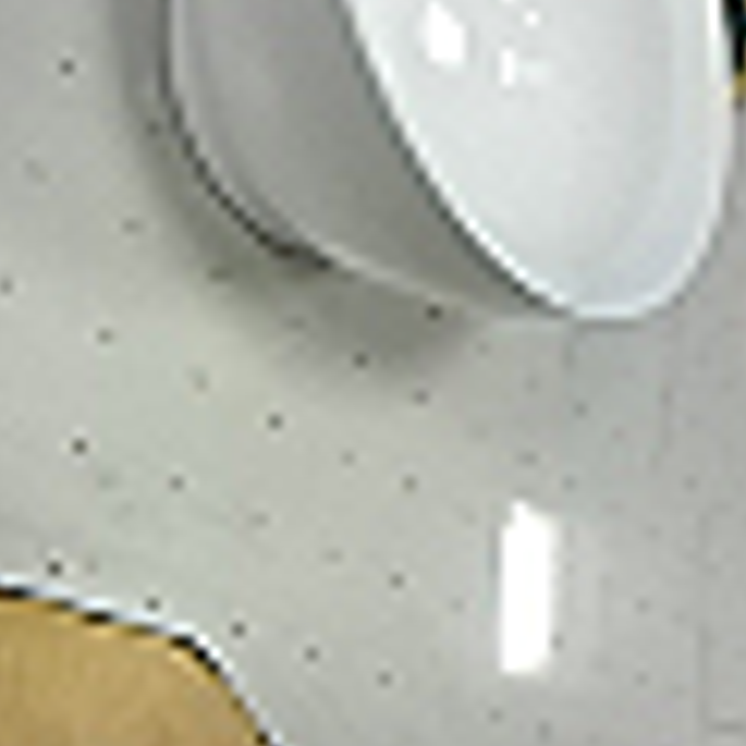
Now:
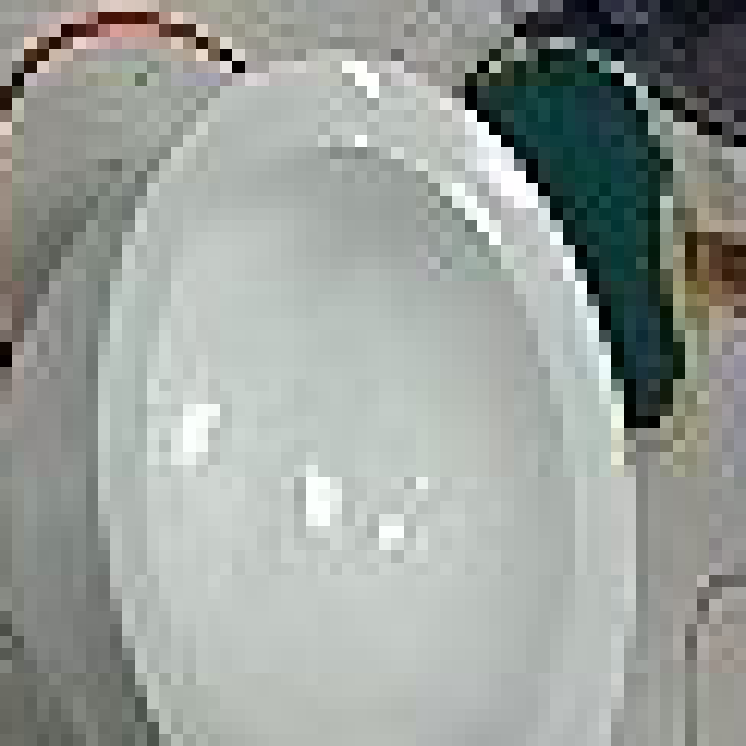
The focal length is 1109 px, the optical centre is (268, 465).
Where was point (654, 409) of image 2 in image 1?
hidden
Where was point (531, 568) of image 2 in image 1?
[635, 98]
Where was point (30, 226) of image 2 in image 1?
out of view
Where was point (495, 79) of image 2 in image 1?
out of view
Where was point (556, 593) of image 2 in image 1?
[658, 114]
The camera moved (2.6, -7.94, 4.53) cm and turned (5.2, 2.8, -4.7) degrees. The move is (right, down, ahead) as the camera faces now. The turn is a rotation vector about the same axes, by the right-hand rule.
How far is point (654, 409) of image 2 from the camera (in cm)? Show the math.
In image 1: hidden, so can't triangulate
Estimated depth ≈ 40.3 cm
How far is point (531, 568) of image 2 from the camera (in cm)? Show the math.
In image 1: (635, 98)
Lens distortion: small
With the camera's turn undone = (635, 98) rotated by (-5.2, -2.8, 4.7) degrees = (591, 239)
Shift in y = 239 - 568 = -329 px
Pixels from centre = 239 - 465 = -226 px
Depth = (focal length × move down - pixels from centre × move ahead) / shift = (1109 × (-7.94) - (-226) × 4.53) / (-329) = (-8805.46 - (-1023.78)) / (-329) = -7781.68 / (-329) = 23.7 cm
